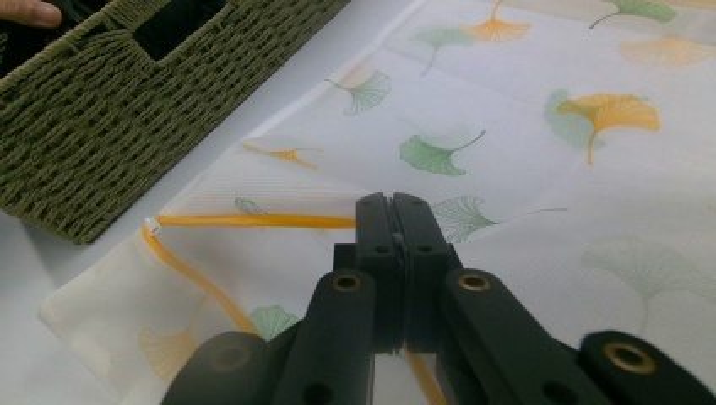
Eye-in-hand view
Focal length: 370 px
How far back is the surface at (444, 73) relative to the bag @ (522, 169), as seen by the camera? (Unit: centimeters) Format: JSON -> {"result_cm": 6.2}
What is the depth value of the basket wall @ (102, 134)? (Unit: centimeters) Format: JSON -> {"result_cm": 28.3}
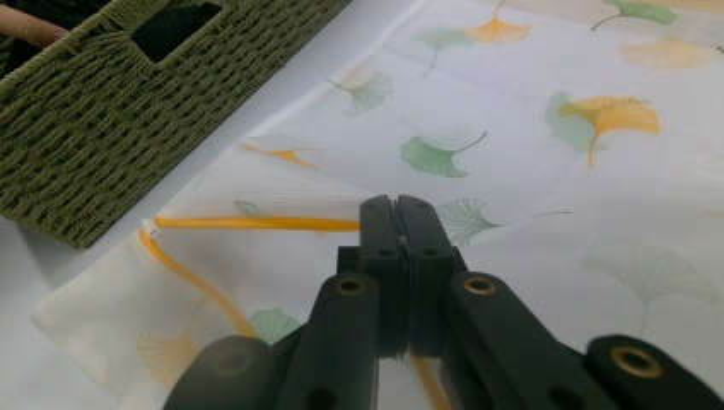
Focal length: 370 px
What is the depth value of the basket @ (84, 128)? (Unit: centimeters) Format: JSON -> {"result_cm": 27.4}
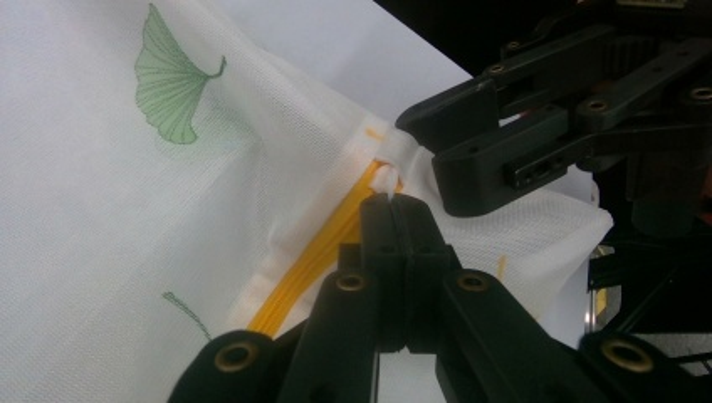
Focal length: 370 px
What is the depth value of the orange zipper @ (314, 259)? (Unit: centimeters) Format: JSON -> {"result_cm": 12.4}
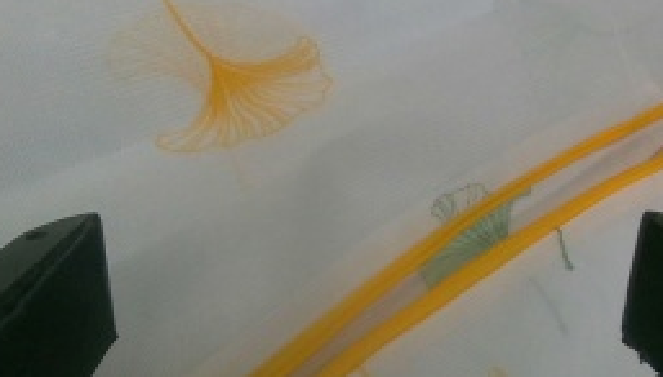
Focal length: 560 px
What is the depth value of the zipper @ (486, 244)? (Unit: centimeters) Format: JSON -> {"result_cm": 17.4}
